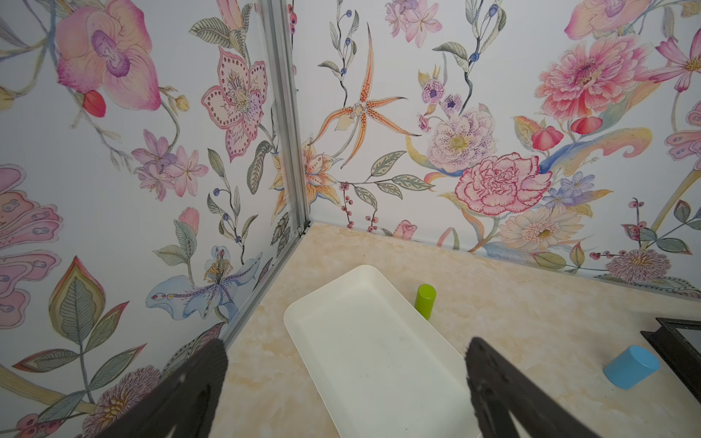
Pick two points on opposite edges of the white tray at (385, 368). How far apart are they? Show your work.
Physical size ≈ 19.1 cm
Opposite edges: (322, 399), (444, 339)
Apparent size = √((444 - 322)² + (399 - 339)²) = 136 px
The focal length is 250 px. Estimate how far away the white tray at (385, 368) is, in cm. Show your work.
Depth = focal length × physical size / apparent size = 250 × 19.1 / 136 = 35.1 cm
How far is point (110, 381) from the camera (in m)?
0.29
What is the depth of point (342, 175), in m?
0.59
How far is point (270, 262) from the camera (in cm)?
59.1
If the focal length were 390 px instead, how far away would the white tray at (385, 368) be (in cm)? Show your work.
Depth = focal length × physical size / apparent size = 390 × 19.1 / 136 = 54.8 cm
